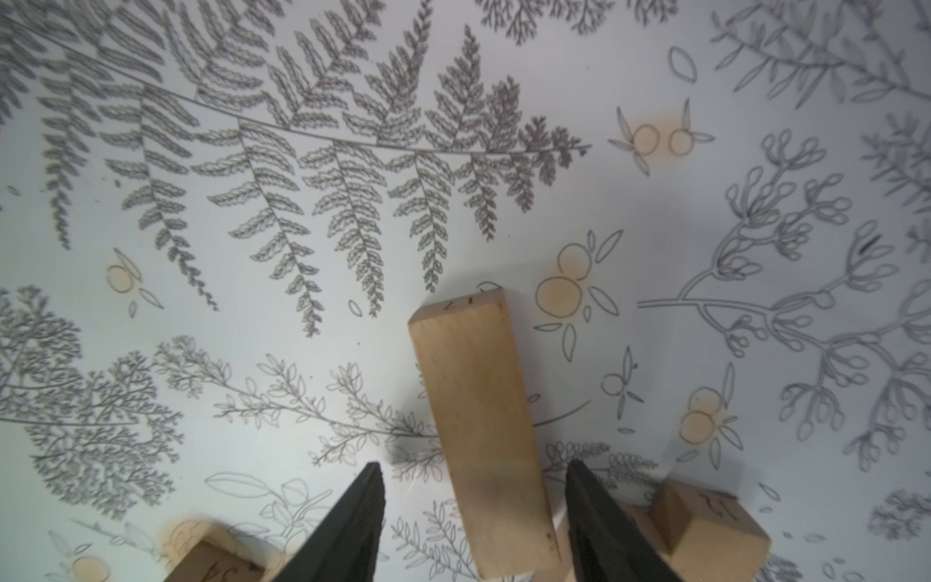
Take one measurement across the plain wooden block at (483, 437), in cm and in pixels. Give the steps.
True size ≈ 2.5 cm
Edges: (442, 447), (532, 426)
Size in the image = √((532 − 442)² + (447 − 426)²) = 92 px
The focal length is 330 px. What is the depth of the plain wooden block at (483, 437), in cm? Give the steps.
Distance from the camera = focal length × true size ÷ size in the image = 330 × 2.5 ÷ 92 = 9.0 cm
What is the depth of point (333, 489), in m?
0.109
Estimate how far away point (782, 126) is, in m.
0.085
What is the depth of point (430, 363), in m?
0.085
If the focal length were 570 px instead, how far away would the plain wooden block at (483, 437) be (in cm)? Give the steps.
Distance from the camera = focal length × true size ÷ size in the image = 570 × 2.5 ÷ 92 = 15.5 cm
